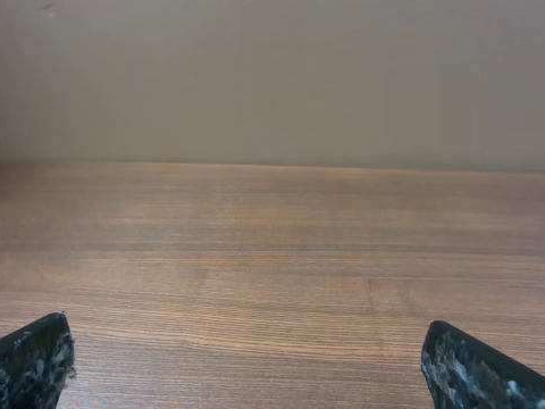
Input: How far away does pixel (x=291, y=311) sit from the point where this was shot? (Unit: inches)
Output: about 13.3 in
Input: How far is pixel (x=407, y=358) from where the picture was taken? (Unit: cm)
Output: about 29.6 cm
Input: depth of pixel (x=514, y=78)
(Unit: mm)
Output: about 560 mm
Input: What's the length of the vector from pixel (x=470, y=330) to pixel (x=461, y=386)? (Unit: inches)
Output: about 11.1 in
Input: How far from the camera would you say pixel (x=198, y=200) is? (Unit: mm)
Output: about 517 mm
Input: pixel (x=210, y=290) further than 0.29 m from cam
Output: yes
